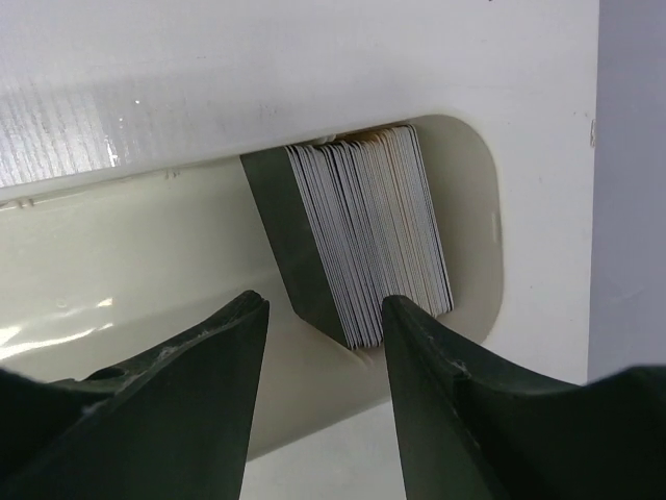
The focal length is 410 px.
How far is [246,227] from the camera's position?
0.638 feet

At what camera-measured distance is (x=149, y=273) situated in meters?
0.181

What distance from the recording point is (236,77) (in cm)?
18.1

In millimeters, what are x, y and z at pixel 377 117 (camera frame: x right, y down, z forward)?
(24, -67, 212)

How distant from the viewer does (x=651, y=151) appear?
0.901 feet

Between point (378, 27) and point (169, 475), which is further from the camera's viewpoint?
point (378, 27)

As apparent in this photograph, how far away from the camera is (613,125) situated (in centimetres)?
29.0

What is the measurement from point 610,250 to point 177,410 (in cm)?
35.1

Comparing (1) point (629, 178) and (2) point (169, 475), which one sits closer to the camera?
(2) point (169, 475)

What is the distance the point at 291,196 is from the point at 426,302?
0.074 m

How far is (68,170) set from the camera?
162 mm

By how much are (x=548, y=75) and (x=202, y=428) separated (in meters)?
0.281

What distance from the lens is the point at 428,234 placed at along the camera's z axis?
17.1 cm

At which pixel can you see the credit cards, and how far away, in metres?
(364,239), 0.159 metres

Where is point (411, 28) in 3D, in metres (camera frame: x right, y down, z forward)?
(0.042, -0.114, 0.211)

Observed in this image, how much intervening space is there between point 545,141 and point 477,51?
0.079 metres

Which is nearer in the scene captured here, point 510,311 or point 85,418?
point 85,418

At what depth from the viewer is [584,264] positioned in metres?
0.306
